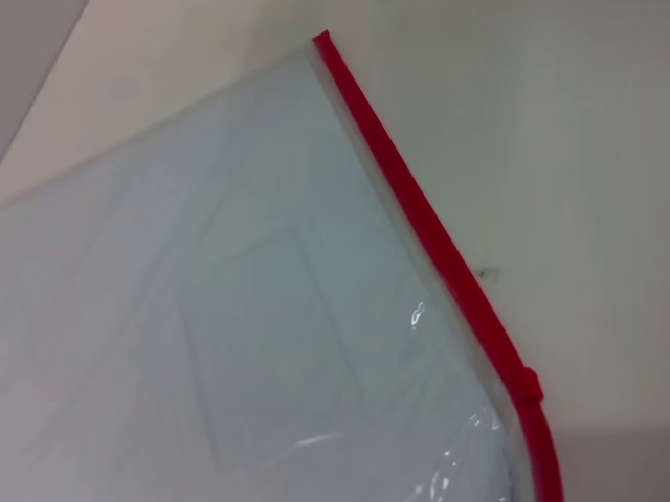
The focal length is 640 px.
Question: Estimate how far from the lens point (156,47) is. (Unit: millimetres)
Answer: around 402mm

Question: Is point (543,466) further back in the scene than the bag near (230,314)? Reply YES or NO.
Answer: NO

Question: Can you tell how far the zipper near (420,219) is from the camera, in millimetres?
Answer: around 268mm

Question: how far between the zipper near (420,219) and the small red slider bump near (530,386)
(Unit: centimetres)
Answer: around 8.2cm

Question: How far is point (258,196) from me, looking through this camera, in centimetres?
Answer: around 31.0cm

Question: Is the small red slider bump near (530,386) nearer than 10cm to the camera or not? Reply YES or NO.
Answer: NO

